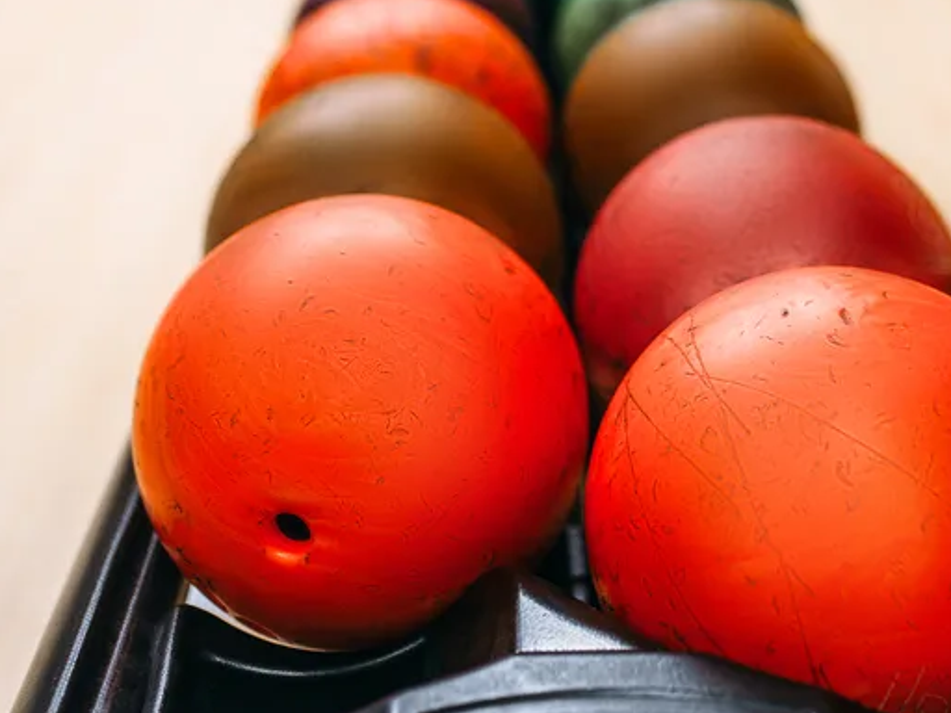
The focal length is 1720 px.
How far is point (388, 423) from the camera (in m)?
0.822
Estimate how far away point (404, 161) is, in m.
1.150
